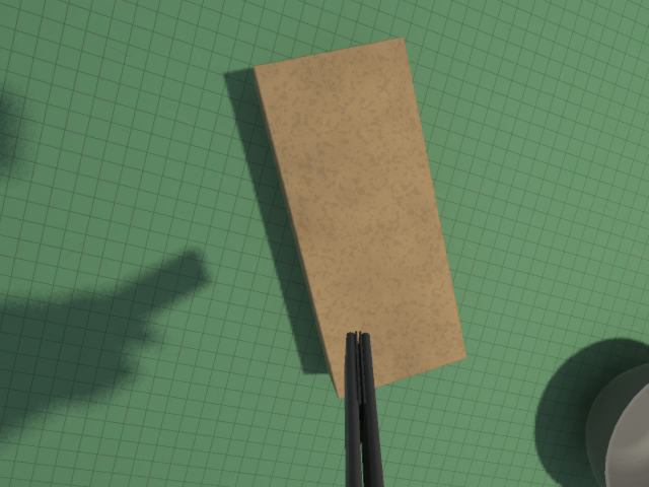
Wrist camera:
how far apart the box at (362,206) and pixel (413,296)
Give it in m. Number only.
0.071
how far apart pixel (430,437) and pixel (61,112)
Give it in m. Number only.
0.368
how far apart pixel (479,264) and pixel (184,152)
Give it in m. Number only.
0.242
